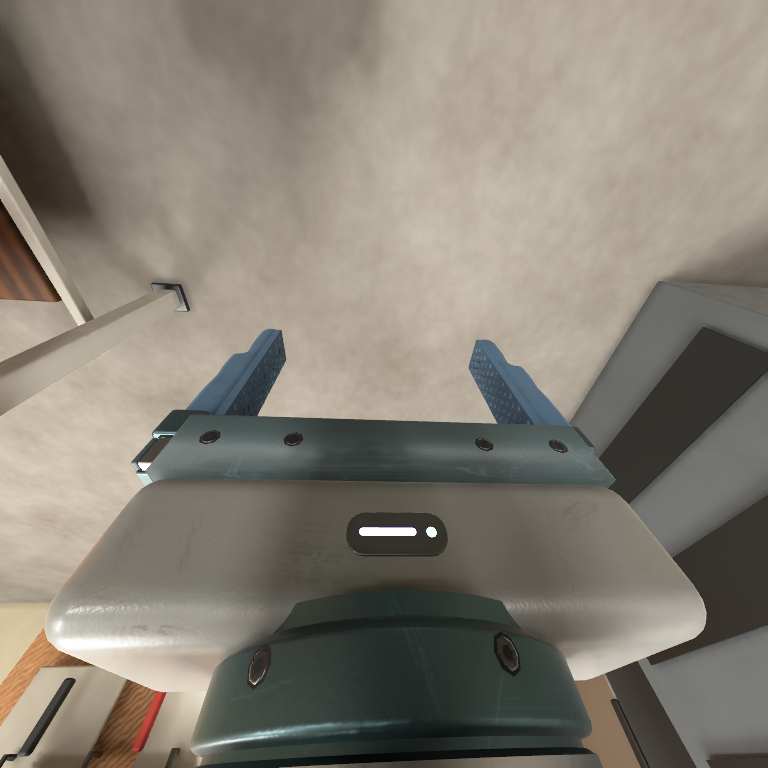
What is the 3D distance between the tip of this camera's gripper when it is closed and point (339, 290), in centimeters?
93.7

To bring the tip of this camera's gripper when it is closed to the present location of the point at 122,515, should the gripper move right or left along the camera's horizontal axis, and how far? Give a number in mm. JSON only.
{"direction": "left", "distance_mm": 47}

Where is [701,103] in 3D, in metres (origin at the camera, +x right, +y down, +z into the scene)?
(0.875, -0.773, 0.755)

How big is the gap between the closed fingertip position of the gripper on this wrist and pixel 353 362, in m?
1.055

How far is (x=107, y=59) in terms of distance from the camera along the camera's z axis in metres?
0.682

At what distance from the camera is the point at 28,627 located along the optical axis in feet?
8.409

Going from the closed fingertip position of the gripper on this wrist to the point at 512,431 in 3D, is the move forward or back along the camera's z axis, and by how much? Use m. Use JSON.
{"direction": "back", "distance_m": 0.084}

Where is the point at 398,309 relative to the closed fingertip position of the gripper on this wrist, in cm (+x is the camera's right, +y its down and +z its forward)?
(5.9, -27.1, 91.0)

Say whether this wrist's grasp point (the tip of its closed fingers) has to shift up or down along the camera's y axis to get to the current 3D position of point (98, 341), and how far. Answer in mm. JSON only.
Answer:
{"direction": "up", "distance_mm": 91}

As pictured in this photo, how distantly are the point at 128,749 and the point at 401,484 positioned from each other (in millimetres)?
3140

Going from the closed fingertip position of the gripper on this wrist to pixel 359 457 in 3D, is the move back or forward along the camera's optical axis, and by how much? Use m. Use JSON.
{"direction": "back", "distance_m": 0.095}

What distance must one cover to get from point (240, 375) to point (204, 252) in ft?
3.576

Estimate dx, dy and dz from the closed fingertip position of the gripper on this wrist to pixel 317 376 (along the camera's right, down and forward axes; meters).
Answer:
(-0.300, -0.014, 1.082)

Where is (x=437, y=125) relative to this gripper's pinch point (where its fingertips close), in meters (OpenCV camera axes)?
(0.152, -0.704, 0.605)

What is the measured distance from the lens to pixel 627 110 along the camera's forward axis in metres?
0.760

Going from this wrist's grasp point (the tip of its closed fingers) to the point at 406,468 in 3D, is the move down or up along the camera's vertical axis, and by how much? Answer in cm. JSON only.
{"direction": "down", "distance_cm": 4.1}

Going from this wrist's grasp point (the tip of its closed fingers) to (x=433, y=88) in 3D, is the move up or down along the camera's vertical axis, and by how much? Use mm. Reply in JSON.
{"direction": "up", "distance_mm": 762}

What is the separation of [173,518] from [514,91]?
1125mm

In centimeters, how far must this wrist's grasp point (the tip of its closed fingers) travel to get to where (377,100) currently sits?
93.7

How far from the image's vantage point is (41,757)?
5.164ft
